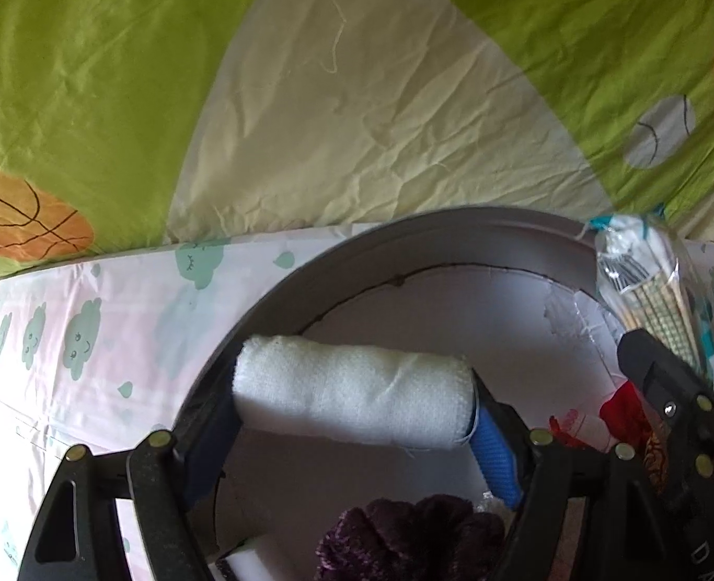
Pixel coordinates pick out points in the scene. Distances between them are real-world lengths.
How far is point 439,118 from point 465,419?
0.142 m

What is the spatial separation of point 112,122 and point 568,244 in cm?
23.5

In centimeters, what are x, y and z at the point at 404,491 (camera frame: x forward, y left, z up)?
(12.8, -2.3, -9.5)

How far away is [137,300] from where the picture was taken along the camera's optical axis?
7.70 inches

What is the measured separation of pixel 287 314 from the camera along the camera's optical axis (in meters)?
0.127

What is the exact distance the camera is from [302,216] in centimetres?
21.3

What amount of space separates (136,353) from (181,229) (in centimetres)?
9.5

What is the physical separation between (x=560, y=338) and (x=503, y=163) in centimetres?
11.0

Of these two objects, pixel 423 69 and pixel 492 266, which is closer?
pixel 423 69

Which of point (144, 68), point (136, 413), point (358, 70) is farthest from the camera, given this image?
point (136, 413)

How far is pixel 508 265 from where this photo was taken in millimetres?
165

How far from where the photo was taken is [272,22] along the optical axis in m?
0.087

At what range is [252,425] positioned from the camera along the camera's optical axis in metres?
0.098

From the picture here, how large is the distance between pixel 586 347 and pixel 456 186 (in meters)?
0.129

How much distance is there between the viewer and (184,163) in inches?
5.99

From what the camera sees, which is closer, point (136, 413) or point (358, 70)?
point (358, 70)

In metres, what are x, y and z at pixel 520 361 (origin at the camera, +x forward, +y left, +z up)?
(0.154, -0.089, -0.038)

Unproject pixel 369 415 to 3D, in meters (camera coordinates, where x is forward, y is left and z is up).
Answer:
(0.091, -0.004, -0.038)

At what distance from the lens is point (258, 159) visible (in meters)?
0.163

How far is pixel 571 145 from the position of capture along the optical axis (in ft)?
0.484

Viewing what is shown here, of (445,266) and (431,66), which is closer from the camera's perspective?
(431,66)

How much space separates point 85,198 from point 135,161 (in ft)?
0.179

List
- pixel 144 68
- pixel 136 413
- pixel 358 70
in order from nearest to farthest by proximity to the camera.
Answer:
pixel 144 68
pixel 358 70
pixel 136 413
